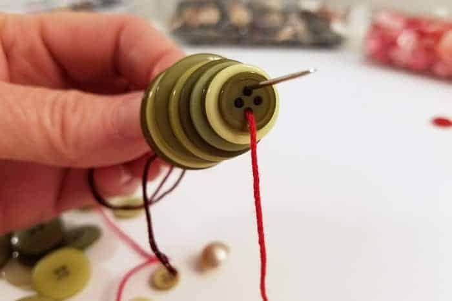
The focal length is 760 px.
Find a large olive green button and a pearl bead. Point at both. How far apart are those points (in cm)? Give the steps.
Large olive green button: pixel (162, 117), depth ≈ 19.8 cm
Pearl bead: pixel (214, 254), depth ≈ 24.8 cm
Gap in the image plane ≈ 4.5 cm
Depth gap = 24.8 - 19.8 = 5.0 cm
Straight-line distance = sqrt(gap in the image plane^2 + depth gap^2) = sqrt(4.5^2 + 5.0^2) = 6.7 cm
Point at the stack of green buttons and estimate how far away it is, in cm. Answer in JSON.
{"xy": [206, 110], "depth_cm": 18.5}
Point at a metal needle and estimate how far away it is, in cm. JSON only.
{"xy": [281, 79], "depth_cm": 18.6}
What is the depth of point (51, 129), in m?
0.221
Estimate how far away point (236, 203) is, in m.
0.279
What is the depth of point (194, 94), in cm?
18.9
